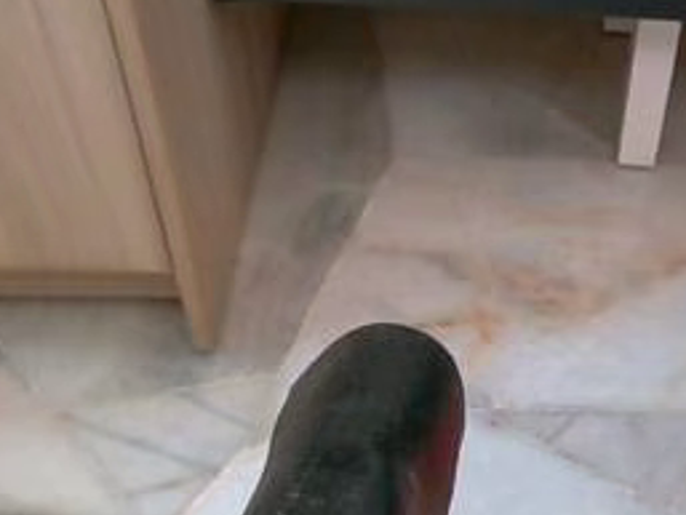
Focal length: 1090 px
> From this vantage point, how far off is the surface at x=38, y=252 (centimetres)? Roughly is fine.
84 cm.
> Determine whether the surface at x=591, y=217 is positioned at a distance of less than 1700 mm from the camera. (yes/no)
Yes.
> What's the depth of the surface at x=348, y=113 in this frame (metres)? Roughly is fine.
The depth is 1.13 m.
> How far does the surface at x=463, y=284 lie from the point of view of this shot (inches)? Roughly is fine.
Estimated at 37 in.
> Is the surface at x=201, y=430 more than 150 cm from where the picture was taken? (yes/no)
No.
